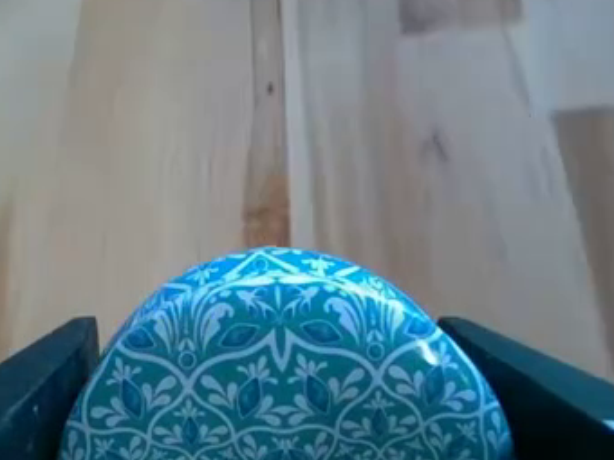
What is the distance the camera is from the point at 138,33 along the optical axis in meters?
0.239

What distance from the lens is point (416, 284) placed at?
0.187 metres

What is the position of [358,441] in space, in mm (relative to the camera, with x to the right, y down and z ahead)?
(6, 27, 76)

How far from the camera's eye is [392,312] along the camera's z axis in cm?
7.8

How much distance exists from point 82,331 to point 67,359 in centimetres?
1.4

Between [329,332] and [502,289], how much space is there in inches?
4.84

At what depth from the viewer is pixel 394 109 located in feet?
0.705

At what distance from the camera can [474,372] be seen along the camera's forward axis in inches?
3.18

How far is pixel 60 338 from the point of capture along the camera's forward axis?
8.9 centimetres

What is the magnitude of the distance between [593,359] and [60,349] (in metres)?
0.149

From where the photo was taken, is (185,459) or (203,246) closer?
(185,459)

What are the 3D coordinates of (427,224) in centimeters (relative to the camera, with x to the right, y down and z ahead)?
(3.8, -0.2, 19.5)

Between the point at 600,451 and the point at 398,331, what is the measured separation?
0.085 ft

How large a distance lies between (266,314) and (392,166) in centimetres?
13.9

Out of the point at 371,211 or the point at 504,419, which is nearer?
the point at 504,419

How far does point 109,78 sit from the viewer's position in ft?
0.755

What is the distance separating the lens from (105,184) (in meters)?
0.209

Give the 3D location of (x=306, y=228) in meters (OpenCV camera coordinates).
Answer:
(-0.001, -0.001, 0.197)

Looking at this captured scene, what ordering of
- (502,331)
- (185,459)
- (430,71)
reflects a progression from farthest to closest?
(430,71) → (502,331) → (185,459)

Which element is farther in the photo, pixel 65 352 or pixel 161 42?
pixel 161 42

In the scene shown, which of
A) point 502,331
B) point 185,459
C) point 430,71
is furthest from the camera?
point 430,71

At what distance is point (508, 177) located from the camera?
201mm

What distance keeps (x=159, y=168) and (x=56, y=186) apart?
0.133 ft
